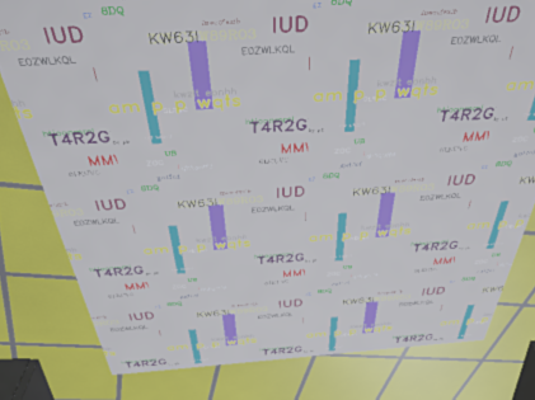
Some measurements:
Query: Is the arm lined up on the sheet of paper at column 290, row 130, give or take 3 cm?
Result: yes
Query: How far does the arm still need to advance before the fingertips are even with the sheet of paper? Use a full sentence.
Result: Ignoring sideways offset, the sheet of paper is ahead of the fingertips along the gripper's axis by 10.4 cm.
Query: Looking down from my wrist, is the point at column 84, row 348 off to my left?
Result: yes
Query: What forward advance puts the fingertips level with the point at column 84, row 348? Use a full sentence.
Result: The forward offset of the point at column 84, row 348 from the gripper's fingertips along the gripper's axis is 11.1 cm.
